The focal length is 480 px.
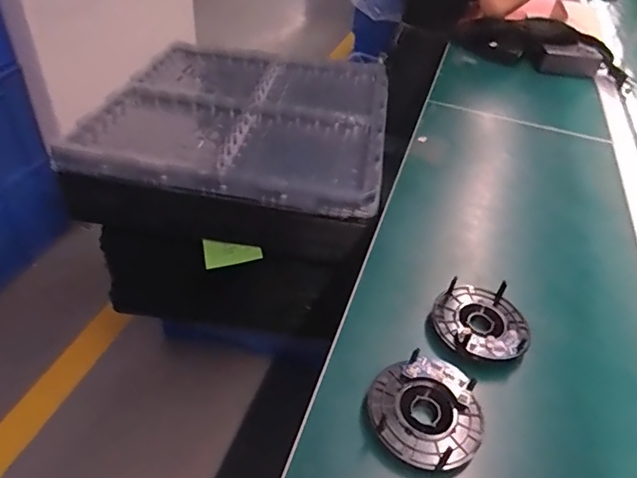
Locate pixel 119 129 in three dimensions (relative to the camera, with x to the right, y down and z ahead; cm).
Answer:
(-37.9, -20.8, 92.0)

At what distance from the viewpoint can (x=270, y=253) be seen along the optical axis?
861 mm

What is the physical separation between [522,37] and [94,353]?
1.369 metres

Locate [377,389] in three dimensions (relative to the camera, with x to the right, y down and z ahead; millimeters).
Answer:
(54, 139, 447)

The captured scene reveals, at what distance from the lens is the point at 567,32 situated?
1.186 metres

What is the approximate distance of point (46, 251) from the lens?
5.061ft

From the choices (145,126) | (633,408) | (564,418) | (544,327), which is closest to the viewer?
(633,408)

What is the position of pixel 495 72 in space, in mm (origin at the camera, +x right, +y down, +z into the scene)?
(427, -402, 1170)

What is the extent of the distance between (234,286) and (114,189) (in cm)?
28.3

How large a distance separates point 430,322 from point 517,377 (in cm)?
20.9

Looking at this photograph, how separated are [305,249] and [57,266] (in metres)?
1.092

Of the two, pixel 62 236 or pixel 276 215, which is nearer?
pixel 276 215

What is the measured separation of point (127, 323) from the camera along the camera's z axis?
4.583 feet

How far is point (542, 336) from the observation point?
64.4 centimetres

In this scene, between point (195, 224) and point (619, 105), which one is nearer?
point (195, 224)

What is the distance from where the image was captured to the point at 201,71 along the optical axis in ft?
3.951

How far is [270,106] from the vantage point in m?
1.030

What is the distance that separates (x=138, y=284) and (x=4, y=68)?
735 mm

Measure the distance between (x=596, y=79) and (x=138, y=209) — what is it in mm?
1080

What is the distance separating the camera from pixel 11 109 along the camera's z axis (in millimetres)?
1310

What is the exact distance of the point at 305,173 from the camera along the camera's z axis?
0.852 meters

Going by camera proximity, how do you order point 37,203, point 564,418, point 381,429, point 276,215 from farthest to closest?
point 37,203, point 276,215, point 564,418, point 381,429

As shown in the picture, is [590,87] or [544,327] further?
[590,87]
